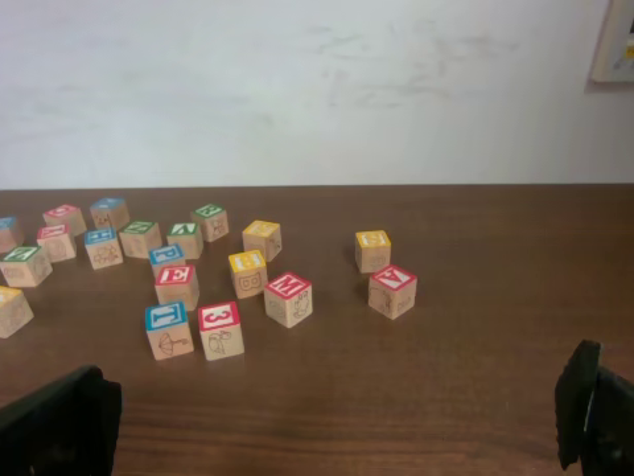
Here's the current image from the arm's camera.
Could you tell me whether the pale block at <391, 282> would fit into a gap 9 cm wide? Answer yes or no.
yes
